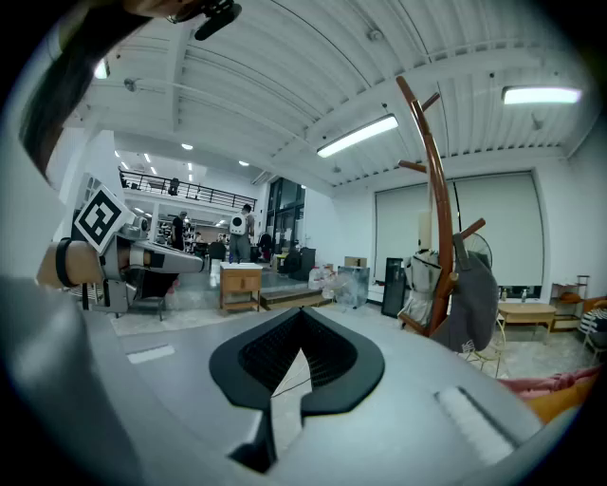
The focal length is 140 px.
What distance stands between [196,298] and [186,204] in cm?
649.2

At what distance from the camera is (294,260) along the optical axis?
3.521 meters

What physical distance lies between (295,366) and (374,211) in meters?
3.137

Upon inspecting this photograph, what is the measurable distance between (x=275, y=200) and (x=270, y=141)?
4.226 meters

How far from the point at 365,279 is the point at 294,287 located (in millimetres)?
1497

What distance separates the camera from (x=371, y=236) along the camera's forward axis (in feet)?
9.611

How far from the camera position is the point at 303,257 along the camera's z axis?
3.443 m

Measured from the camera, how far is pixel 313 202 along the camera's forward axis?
439.7 cm

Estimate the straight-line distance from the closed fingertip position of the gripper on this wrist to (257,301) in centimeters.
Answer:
248.5

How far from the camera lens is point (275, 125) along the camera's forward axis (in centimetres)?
172.2

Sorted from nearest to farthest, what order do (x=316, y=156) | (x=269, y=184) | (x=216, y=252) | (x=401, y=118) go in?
(x=401, y=118), (x=316, y=156), (x=216, y=252), (x=269, y=184)

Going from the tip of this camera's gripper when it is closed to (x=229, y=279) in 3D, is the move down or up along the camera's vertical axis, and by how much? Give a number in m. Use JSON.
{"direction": "down", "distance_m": 0.539}

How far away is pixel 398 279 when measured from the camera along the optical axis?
2.058 meters

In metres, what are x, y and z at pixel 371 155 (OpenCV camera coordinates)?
(1.223, -1.495, 2.243)

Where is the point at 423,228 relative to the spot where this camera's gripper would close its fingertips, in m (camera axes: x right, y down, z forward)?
(0.283, -0.075, 0.167)

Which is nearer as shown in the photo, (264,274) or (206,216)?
(264,274)

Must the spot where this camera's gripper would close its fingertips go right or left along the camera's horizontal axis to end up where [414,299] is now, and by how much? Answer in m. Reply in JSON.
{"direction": "right", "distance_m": 0.269}

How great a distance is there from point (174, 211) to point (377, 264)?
29.049 ft

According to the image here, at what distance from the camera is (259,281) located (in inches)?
82.25

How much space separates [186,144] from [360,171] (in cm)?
335.6

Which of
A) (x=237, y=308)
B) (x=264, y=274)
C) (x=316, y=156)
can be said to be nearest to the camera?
(x=237, y=308)

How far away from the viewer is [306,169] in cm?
301.2

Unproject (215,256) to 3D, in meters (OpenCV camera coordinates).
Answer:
(-2.184, 0.473, 3.212)

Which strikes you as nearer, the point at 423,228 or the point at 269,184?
the point at 423,228

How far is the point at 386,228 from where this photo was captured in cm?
283.6

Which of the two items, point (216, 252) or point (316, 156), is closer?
point (316, 156)

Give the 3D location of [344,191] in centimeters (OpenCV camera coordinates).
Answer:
(106.8, -121.2, 355.4)
